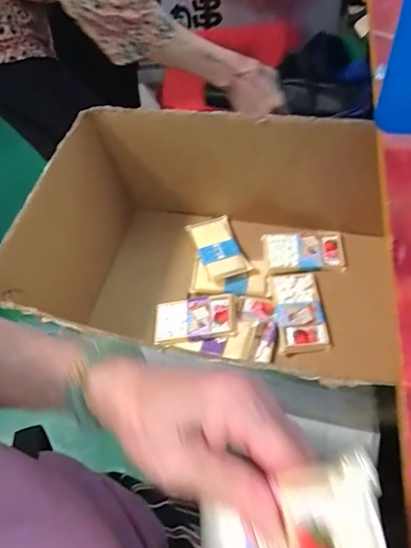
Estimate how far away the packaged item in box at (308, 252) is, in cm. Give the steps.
Opposite edges: (263, 255), (343, 250)
True size ≈ 13.8 cm
Size in pixels = √((343 - 263)² + (255 - 250)²) = 80 px
Focal length ≈ 410 px
Distance = focal length · true size / size in pixels = 410 · 13.8 / 80 = 70.7 cm
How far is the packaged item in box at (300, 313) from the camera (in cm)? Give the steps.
Opposite edges: (292, 273), (305, 351)
True size ≈ 12.6 cm
Size in pixels = √((305 - 292)² + (351 - 273)²) = 79 px
Distance = focal length · true size / size in pixels = 410 · 12.6 / 79 = 65.4 cm
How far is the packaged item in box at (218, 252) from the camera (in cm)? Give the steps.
Opposite edges: (205, 221), (232, 276)
True size ≈ 11.0 cm
Size in pixels = √((232 - 205)² + (276 - 221)²) = 61 px
Distance = focal length · true size / size in pixels = 410 · 11.0 / 61 = 73.9 cm
